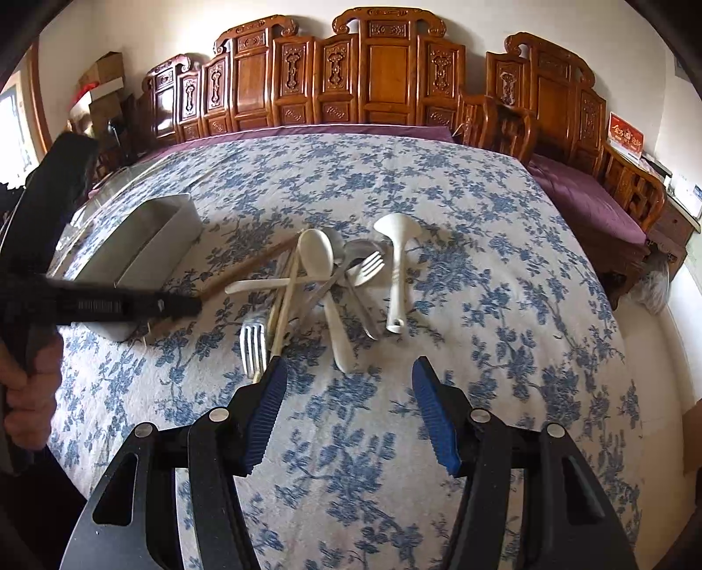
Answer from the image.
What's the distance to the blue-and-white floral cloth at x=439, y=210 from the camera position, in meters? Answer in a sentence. The camera sees the blue-and-white floral cloth at x=439, y=210 at a depth of 0.337 m.
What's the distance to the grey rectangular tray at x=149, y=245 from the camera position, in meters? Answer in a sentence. The camera sees the grey rectangular tray at x=149, y=245 at a depth of 0.230 m.
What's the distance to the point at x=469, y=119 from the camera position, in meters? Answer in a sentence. The camera sees the point at x=469, y=119 at a depth of 0.726 m.
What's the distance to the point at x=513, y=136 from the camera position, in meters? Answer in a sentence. The camera sees the point at x=513, y=136 at a depth of 0.634 m.
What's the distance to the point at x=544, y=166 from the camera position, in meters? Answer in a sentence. The camera sees the point at x=544, y=166 at a depth of 0.737 m.
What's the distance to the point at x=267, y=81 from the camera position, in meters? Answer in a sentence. The camera sees the point at x=267, y=81 at a depth of 1.004 m.
